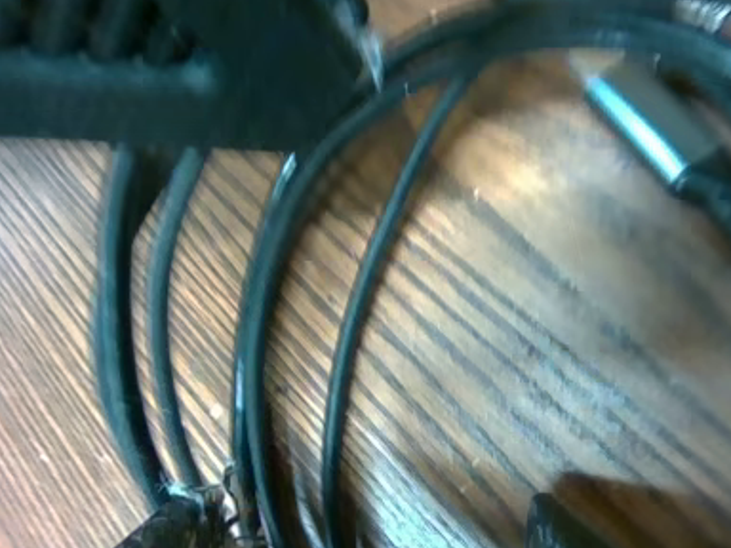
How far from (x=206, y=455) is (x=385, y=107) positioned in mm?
86

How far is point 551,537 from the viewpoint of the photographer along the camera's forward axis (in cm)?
7.7

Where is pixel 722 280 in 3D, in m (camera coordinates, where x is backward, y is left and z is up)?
(-0.095, -0.056, -0.001)

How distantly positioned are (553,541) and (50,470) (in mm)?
141

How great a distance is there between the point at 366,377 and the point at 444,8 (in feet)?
0.242

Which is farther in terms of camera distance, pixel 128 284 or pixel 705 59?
pixel 128 284

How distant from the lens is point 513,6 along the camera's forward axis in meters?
0.113

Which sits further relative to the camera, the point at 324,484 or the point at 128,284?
the point at 128,284

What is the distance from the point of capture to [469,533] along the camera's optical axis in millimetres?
110

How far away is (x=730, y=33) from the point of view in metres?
0.097

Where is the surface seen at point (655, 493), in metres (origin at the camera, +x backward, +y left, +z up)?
(-0.097, -0.047, -0.035)

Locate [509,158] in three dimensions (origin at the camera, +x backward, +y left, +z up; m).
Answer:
(-0.113, -0.026, 0.021)

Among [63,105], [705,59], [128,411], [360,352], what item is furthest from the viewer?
[128,411]

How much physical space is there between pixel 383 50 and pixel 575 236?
55 mm

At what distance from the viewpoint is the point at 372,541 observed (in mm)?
119

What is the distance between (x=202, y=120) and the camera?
67 millimetres

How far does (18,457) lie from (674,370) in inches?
6.61

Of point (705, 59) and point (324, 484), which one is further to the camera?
point (324, 484)

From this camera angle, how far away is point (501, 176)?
0.113 metres

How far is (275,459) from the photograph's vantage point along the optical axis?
131 millimetres

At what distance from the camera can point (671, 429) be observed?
96mm

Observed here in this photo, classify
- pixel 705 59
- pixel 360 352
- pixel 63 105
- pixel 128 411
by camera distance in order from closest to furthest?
1. pixel 63 105
2. pixel 705 59
3. pixel 360 352
4. pixel 128 411
